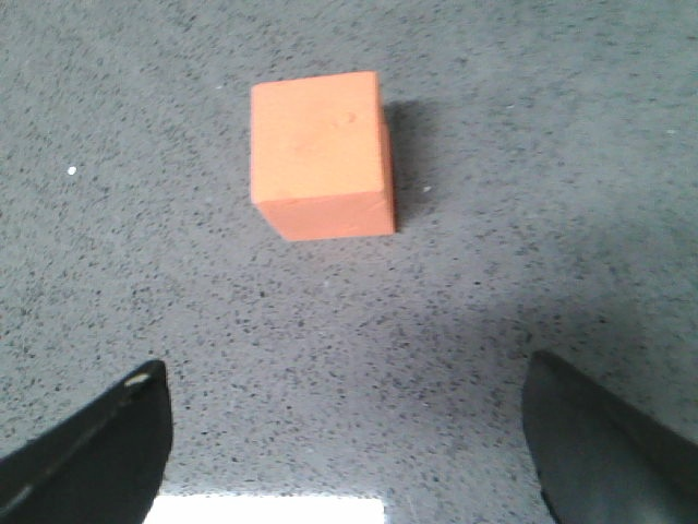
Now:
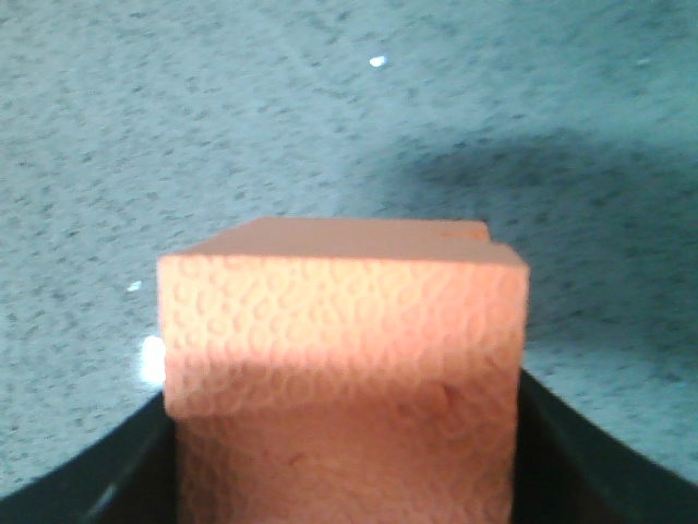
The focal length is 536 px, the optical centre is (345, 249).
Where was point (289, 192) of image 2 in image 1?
[156, 112]
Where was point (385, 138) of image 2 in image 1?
[215, 76]
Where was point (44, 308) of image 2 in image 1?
out of view
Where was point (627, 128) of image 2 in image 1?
[349, 56]
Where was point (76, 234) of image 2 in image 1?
[13, 155]
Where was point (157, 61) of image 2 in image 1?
[79, 50]
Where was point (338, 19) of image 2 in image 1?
[188, 18]
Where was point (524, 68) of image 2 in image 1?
[292, 32]
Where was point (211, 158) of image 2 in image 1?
[107, 99]
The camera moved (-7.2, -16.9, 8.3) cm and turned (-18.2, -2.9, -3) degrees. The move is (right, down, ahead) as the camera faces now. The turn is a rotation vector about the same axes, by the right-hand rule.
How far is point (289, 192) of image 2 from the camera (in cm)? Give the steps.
In image 1: (156, 112)
Lens distortion: small
Corrected for the turn = (156, 112) rotated by (18.2, 2.9, 3) degrees = (174, -99)
Shift in y = -99 - 192 = -291 px
Pixels from centre = -99 - 249 = -348 px
Depth = (focal length × move down - pixels from centre × move ahead) / shift = (536 × (-16.9) - (-348) × 8.3) / (-291) = (-9058.4 - (-2888.4)) / (-291) = -6170 / (-291) = 21.2 cm
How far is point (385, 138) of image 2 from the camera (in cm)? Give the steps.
In image 1: (215, 76)
Lens distortion: small
Corrected for the turn = (215, 76) rotated by (18.2, 2.9, 3) degrees = (239, -146)
Shift in y = -146 - 138 = -284 px
Pixels from centre = -146 - 249 = -395 px
Depth = (focal length × move down - pixels from centre × move ahead) / shift = (536 × (-16.9) - (-395) × 8.3) / (-284) = (-9058.4 - (-3278.5)) / (-284) = -5779.9 / (-284) = 20.4 cm
